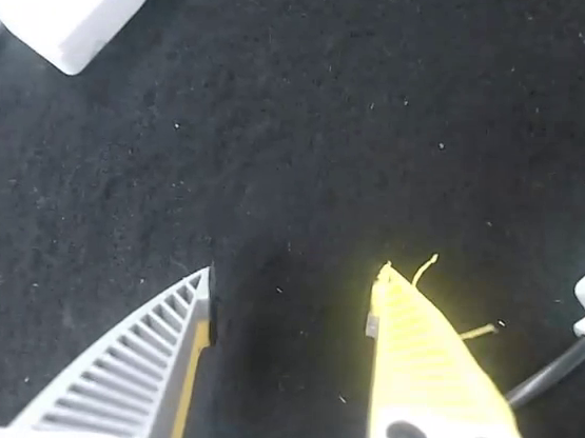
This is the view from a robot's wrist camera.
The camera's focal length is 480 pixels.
estimated depth of the surface at [452, 431] (mm) ... 76
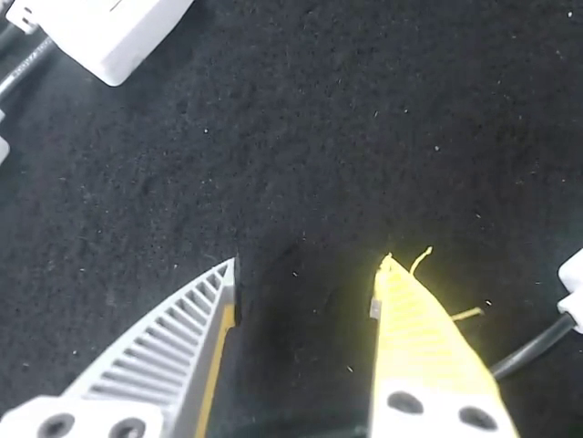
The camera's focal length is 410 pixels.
estimated depth of the surface at [328, 339] (mm) ... 138
